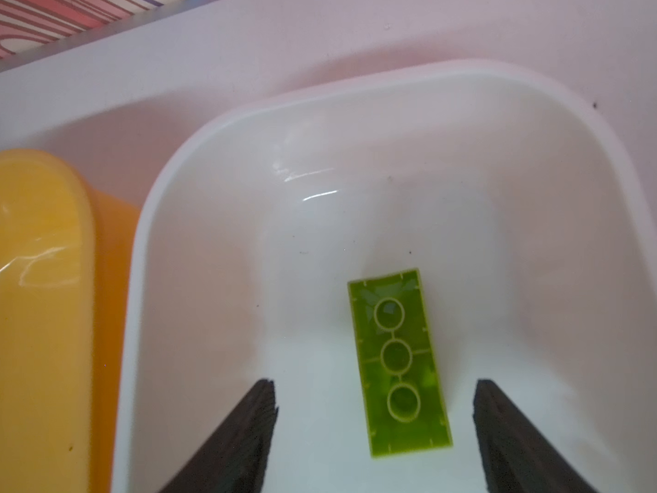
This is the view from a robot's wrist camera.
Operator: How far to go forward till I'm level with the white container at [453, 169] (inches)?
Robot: 3.4 inches or so.
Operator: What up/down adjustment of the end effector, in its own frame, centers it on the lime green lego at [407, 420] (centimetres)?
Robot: It's 3.2 centimetres down in the gripper's frame.
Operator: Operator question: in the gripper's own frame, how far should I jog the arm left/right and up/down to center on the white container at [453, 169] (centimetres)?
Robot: Move 4.3 centimetres right and 3.9 centimetres up.
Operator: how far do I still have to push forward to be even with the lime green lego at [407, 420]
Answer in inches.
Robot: Roughly 0.5 inches.
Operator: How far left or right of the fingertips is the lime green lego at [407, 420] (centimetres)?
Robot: 1.6 centimetres right.
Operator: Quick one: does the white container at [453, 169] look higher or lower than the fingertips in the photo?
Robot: The white container at [453, 169] is higher in the photo.
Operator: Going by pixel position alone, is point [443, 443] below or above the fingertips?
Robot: Point [443, 443] appears below the fingertips in the frame.
